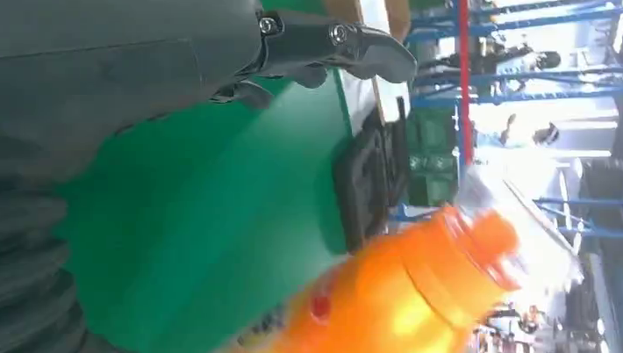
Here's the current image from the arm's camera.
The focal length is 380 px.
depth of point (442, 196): 294.8 cm
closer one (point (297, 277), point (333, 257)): point (297, 277)
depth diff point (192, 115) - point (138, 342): 7.6 cm
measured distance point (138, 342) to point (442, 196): 286.4 cm
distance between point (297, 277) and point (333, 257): 16.3 cm
